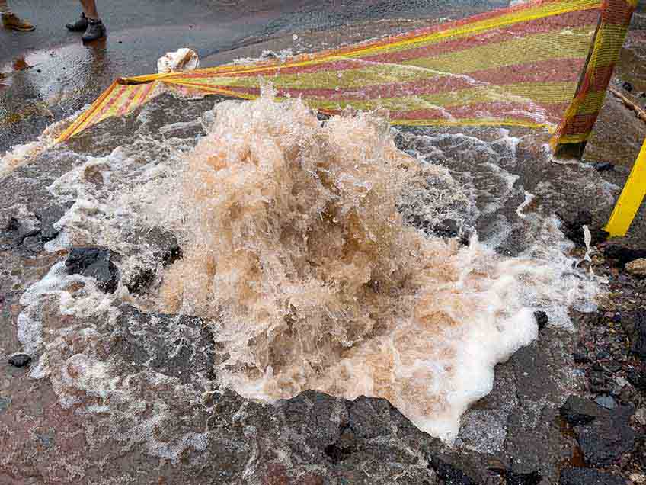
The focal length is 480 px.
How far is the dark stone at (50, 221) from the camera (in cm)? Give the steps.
Edges: (51, 205), (51, 240)
True size ≈ 28.4 cm
Size in pixels = 240 - 205 = 35 px
Distance from the camera = focal length · true size / size in pixels = 480 · 28.4 / 35 = 389.5 cm
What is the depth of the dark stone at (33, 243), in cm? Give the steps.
Edges: (20, 245), (43, 245)
True size ≈ 18.4 cm
Size in pixels = 43 - 20 = 23 px
Distance from the camera = focal length · true size / size in pixels = 480 · 18.4 / 23 = 384.0 cm
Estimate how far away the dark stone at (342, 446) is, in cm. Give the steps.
Edges: (328, 459), (354, 434)
True size ≈ 18.4 cm
Size in pixels = √((354 - 328)² + (459 - 434)²) = 36 px
Distance from the camera = focal length · true size / size in pixels = 480 · 18.4 / 36 = 245.3 cm
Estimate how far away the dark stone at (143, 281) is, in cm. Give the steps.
Edges: (151, 269), (132, 293)
True size ≈ 22.9 cm
Size in pixels = √((151 - 132)² + (293 - 269)²) = 31 px
Distance from the camera = focal length · true size / size in pixels = 480 · 22.9 / 31 = 354.6 cm
